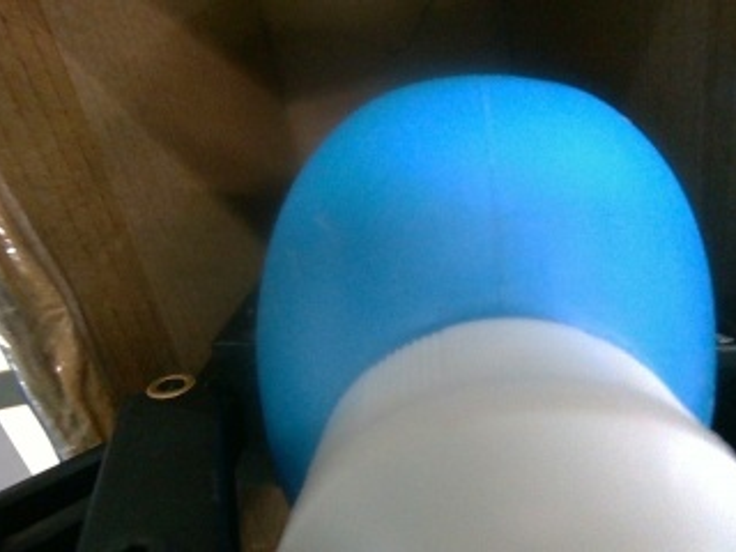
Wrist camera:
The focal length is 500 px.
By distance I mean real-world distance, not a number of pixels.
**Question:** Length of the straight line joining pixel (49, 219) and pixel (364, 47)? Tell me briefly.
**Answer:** About 15.7 centimetres, straight-line.

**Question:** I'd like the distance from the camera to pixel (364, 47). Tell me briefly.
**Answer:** Close to 19.3 centimetres.

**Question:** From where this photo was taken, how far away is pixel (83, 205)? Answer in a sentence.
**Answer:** Pixel (83, 205) sits about 7.1 centimetres away.

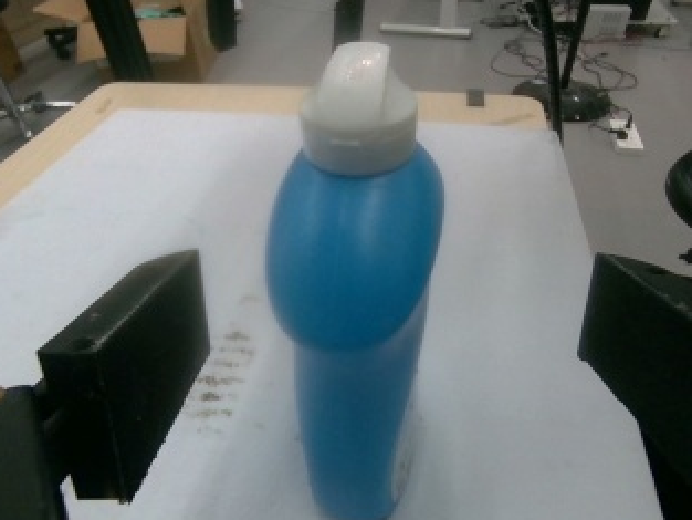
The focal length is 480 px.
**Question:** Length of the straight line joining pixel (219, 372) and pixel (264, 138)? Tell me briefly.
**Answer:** About 29.1 centimetres, straight-line.

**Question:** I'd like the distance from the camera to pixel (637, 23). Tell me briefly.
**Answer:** Close to 232.2 centimetres.

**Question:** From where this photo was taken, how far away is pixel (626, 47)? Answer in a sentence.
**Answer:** Pixel (626, 47) sits about 225.7 centimetres away.

